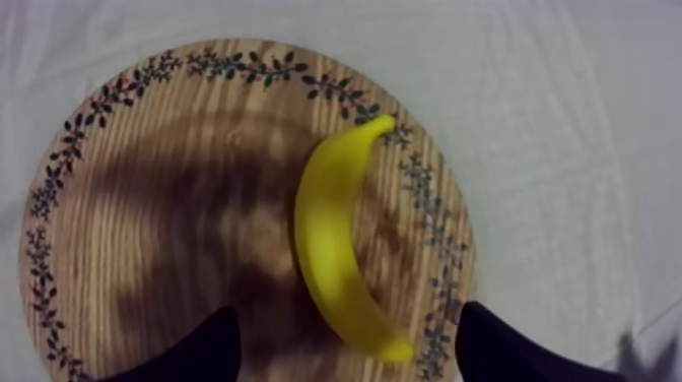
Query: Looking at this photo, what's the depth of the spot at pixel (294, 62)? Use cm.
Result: It's roughly 25.5 cm from the lens.
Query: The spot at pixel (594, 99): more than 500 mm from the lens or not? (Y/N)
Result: N
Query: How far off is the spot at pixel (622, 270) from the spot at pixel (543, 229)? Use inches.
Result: Close to 4.2 in.
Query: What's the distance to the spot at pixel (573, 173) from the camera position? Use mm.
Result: Estimated at 284 mm.
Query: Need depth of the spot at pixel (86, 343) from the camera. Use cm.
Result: It's 22.3 cm away.
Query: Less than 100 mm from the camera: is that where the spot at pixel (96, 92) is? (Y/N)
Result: N
